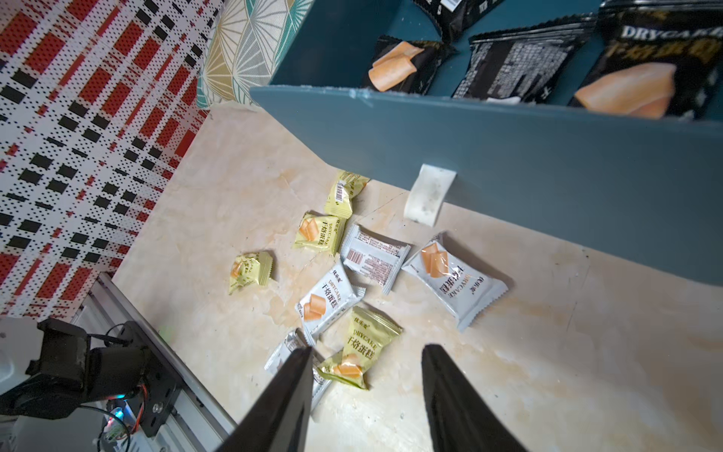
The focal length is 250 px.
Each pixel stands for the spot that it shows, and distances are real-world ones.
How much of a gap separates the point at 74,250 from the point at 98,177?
0.150 meters

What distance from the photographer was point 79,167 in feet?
1.673

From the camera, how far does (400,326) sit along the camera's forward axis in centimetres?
26.3

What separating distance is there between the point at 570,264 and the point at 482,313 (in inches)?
3.34

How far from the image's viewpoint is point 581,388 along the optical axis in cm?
19.2

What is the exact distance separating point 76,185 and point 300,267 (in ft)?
1.767

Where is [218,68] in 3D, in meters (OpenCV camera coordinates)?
(-0.218, -0.215, 0.379)

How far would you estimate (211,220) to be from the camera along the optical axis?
0.465m

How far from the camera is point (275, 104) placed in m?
0.121

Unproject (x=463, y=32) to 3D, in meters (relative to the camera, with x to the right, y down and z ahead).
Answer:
(0.063, -0.112, 0.160)

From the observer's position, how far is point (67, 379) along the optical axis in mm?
295

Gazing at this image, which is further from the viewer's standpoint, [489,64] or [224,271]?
[224,271]

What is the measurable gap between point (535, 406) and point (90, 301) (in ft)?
2.591

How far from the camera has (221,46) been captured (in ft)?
1.202

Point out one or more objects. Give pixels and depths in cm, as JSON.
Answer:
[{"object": "yellow cookie", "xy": [371, 330], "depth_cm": 25.2}]

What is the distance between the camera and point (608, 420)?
181 millimetres

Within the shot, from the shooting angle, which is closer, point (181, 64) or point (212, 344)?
point (212, 344)

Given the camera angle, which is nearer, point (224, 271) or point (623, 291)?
point (623, 291)
